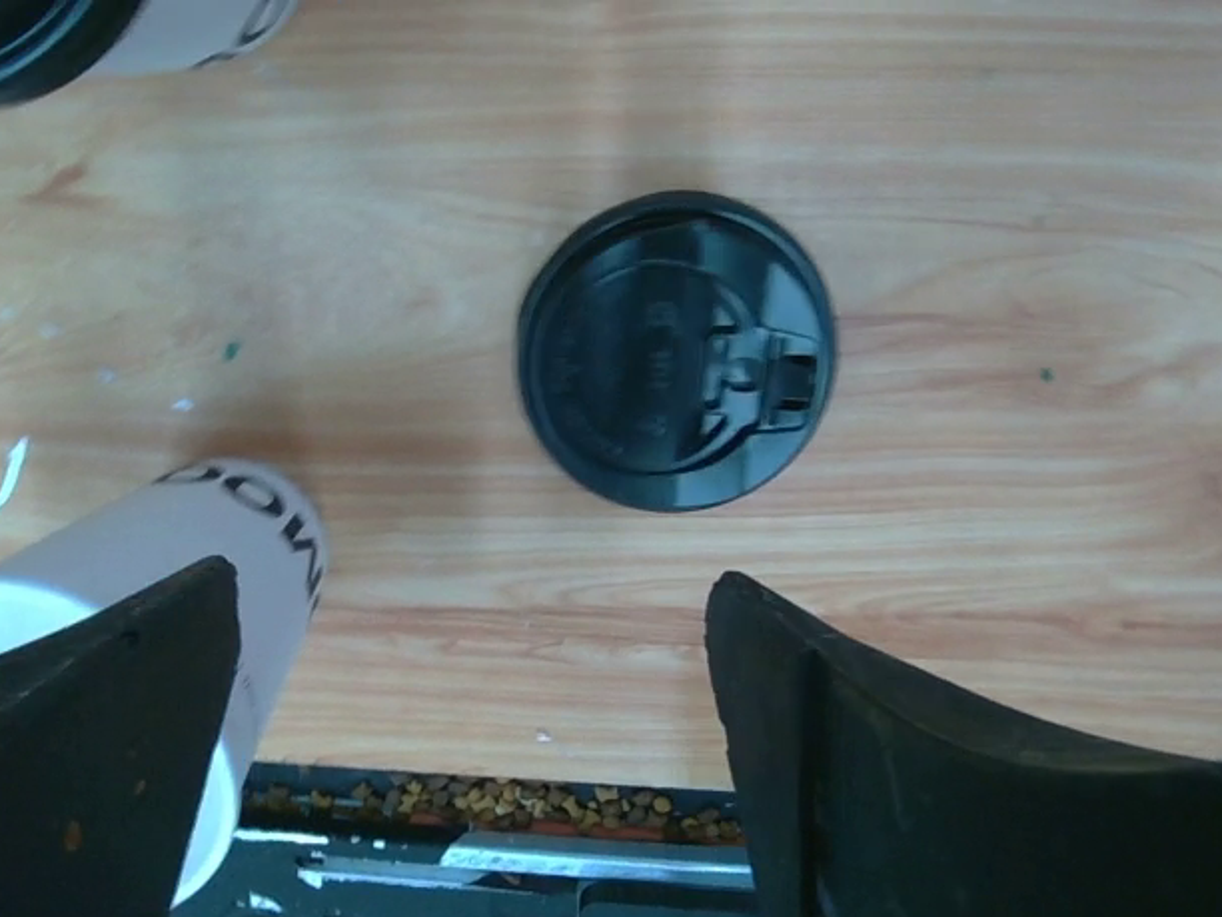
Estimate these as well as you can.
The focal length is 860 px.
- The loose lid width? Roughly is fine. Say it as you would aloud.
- Eight centimetres.
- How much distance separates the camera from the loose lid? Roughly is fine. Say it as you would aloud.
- Twenty-three centimetres.
